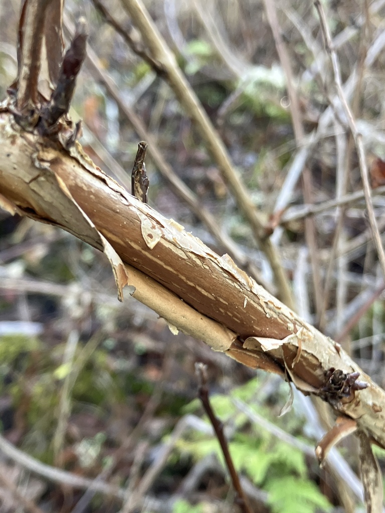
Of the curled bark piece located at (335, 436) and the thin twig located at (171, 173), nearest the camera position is the curled bark piece.
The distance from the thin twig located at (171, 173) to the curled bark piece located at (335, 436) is 0.13 meters.
